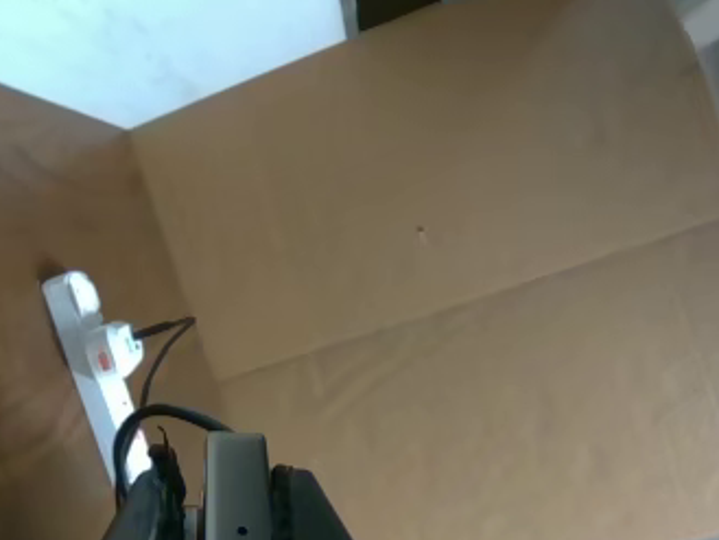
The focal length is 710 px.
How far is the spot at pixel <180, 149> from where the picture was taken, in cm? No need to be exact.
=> 106 centimetres
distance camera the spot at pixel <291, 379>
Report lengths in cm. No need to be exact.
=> 108 centimetres
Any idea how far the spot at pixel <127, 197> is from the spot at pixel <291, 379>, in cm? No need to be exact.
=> 37 centimetres
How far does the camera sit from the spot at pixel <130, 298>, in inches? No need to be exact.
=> 33 inches
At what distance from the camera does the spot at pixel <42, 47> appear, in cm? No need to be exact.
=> 63 centimetres
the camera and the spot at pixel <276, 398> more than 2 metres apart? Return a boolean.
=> false
